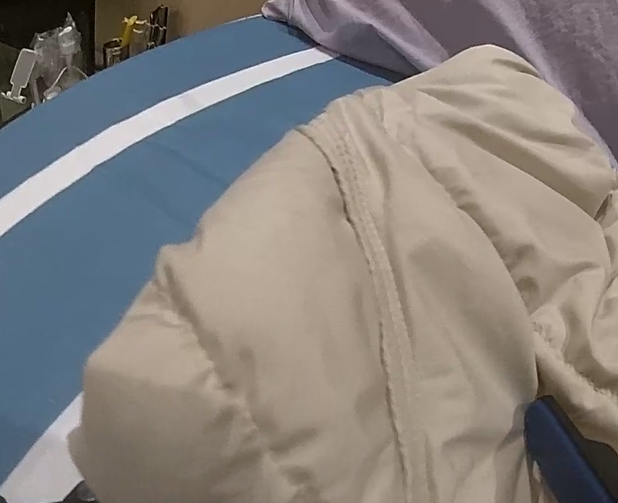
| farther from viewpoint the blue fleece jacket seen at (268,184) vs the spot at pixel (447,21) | Not in this picture |
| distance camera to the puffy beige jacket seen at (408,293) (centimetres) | 10.1 |
